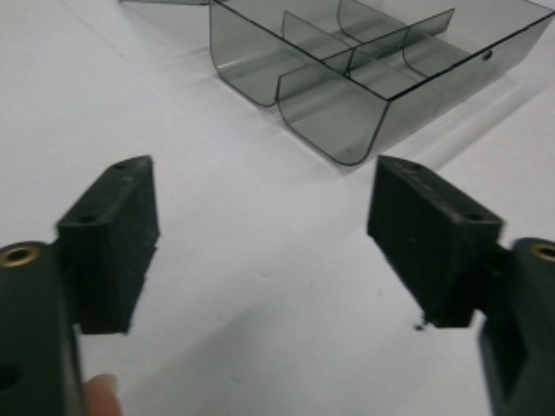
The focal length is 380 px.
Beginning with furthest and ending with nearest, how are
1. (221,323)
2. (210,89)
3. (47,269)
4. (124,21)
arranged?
(124,21) > (210,89) > (221,323) > (47,269)

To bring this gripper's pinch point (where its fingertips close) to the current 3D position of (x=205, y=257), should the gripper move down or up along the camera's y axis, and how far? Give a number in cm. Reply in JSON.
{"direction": "down", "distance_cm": 2.4}

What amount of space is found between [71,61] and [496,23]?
0.943 ft

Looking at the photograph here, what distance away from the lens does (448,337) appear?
5.66 inches

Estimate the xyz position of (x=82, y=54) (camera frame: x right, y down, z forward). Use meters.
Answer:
(-0.126, -0.099, 0.231)

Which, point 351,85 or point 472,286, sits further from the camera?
point 351,85

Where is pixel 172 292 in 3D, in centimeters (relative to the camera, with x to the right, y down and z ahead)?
(-3.9, 3.1, 13.7)

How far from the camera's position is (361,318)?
0.143 m

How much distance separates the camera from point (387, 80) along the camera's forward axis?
0.255 m

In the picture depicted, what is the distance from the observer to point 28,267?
64 mm

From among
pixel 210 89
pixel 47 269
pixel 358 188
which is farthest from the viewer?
pixel 210 89

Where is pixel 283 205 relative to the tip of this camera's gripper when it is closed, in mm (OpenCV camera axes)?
(7, 3, 65)

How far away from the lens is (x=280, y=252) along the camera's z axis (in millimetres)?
156

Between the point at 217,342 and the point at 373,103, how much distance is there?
11.4 centimetres

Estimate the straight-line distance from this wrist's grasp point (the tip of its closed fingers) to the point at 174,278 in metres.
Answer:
0.057

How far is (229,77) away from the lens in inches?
8.88

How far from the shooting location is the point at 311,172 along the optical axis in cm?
19.0

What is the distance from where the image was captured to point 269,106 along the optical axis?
0.214 meters

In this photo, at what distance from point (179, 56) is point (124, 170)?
180 millimetres

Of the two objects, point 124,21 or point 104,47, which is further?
point 124,21

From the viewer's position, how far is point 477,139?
0.229m

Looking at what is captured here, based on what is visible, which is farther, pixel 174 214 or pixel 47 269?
pixel 174 214

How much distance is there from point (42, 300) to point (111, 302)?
0.017 meters

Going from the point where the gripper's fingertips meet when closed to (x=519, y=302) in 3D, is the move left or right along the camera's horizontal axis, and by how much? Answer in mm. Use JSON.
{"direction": "right", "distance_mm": 46}

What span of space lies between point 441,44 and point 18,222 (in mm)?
307

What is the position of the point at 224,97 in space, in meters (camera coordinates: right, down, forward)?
(-0.032, -0.065, 0.221)

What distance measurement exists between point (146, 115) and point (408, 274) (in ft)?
0.534
